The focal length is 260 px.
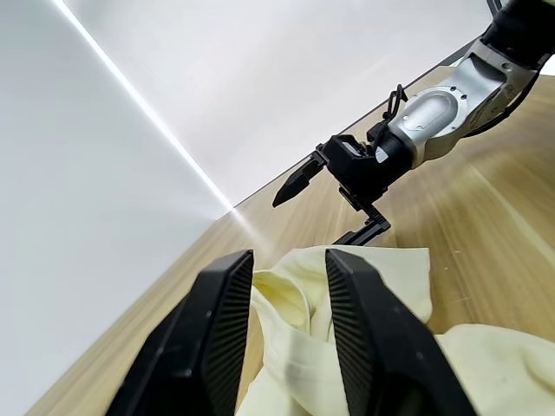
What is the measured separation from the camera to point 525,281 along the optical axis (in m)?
0.17

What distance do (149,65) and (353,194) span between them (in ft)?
2.95

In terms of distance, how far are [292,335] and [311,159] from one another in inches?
7.29

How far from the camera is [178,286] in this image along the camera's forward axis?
59.3 centimetres

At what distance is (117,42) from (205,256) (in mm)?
756

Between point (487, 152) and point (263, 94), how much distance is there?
26.50 inches

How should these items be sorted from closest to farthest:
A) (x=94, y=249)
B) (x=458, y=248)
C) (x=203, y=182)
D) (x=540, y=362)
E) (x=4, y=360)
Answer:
1. (x=540, y=362)
2. (x=458, y=248)
3. (x=4, y=360)
4. (x=94, y=249)
5. (x=203, y=182)

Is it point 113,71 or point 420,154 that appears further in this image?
point 113,71

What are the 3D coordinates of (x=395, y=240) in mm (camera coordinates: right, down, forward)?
(118, 16, 272)

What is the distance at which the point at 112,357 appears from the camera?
480 millimetres

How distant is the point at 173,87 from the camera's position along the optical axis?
86.1 centimetres

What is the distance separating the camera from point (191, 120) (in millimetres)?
900

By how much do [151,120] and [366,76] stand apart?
72.0cm

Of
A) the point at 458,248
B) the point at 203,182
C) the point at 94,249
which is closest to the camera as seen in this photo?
the point at 458,248

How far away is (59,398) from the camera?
1.485 ft

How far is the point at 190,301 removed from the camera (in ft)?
0.22

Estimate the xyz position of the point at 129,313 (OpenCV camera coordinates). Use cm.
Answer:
(-36.8, 21.5, 64.1)

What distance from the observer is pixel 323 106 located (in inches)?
31.34

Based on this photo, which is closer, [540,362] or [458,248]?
[540,362]

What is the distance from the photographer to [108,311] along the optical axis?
628mm

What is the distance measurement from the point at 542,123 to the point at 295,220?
350mm

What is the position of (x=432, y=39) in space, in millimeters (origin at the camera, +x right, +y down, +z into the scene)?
(394, -484, 681)

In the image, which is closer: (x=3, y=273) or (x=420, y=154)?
(x=420, y=154)
